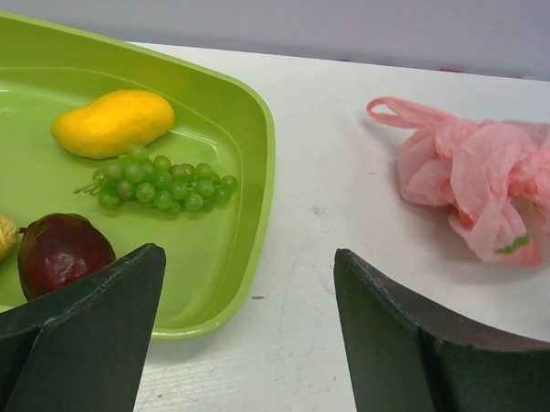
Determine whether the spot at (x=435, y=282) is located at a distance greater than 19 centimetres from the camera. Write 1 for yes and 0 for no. 1
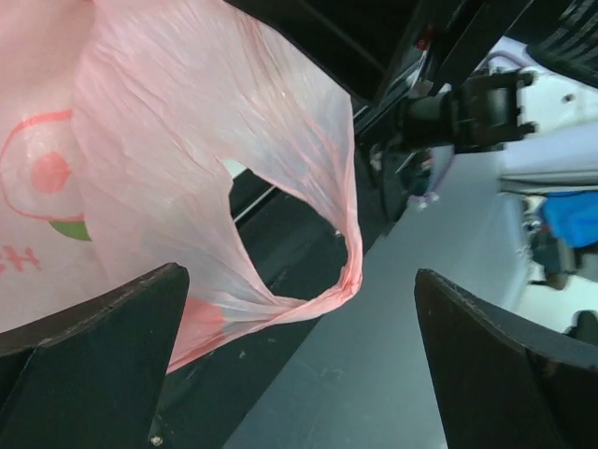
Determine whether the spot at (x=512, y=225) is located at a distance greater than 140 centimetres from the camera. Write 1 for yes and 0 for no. 0
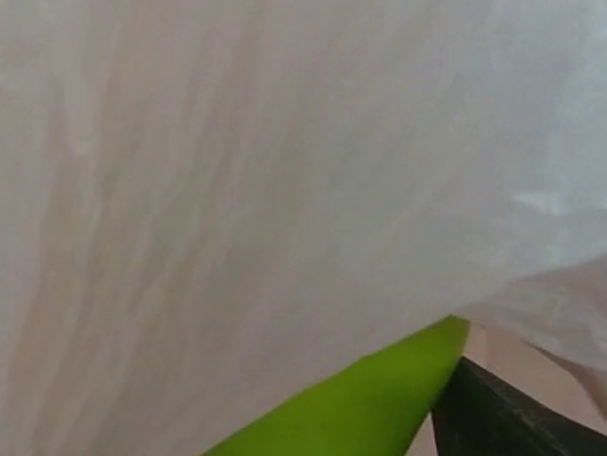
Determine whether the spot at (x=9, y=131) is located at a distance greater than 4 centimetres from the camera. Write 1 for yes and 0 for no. 1
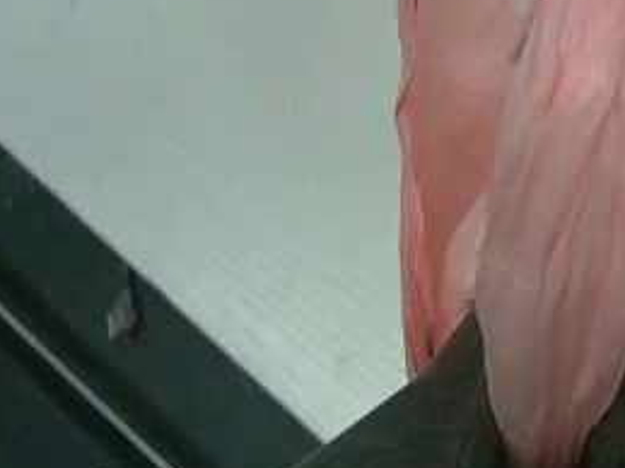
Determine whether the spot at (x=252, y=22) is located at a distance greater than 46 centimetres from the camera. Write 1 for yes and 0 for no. 0
